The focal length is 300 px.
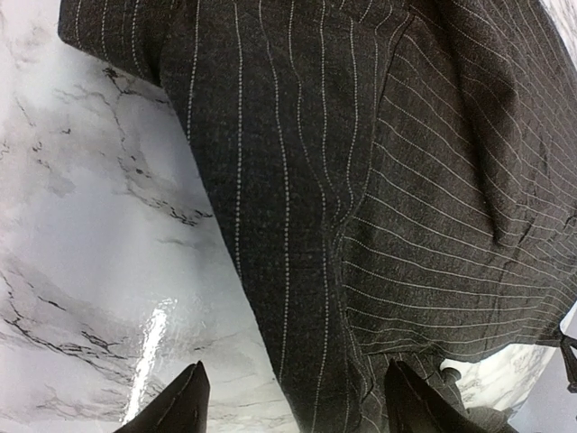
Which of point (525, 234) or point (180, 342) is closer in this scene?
point (180, 342)

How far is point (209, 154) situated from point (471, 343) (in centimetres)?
24.7

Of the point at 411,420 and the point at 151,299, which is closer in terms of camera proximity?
the point at 411,420

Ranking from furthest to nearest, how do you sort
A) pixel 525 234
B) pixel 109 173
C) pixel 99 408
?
1. pixel 525 234
2. pixel 99 408
3. pixel 109 173

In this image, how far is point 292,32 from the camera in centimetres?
8.8

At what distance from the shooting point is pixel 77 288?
103 millimetres

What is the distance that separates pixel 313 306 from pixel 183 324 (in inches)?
3.02

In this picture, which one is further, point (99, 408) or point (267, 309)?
point (99, 408)

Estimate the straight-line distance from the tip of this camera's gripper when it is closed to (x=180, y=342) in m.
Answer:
0.064

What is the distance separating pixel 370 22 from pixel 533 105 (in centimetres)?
15.8

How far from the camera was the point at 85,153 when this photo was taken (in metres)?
0.092

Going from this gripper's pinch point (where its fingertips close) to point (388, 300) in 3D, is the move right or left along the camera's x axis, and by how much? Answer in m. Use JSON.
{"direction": "right", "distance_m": 0.049}

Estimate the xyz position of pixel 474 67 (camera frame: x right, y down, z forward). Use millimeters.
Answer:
(90, -78, 120)

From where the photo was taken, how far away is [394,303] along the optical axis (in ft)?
0.505

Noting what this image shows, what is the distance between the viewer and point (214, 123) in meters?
0.067

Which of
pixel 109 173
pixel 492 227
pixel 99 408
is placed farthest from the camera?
pixel 492 227

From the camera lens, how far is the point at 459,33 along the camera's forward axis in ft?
0.357

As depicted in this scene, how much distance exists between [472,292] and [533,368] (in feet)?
1.534

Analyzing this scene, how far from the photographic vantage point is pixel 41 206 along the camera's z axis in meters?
0.090

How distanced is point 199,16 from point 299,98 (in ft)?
0.126

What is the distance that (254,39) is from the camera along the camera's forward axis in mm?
74

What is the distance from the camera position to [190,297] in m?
0.124

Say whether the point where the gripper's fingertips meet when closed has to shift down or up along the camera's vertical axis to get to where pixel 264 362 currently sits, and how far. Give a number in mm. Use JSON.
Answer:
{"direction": "down", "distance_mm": 21}

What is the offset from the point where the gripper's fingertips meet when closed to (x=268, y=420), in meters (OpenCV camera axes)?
(-0.017, 0.072, 0.072)

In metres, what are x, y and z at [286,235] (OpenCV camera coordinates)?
(-0.002, 0.003, 0.073)

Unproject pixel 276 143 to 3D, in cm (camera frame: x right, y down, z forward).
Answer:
(-0.4, -1.9, 7.3)

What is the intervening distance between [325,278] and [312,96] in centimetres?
5.7
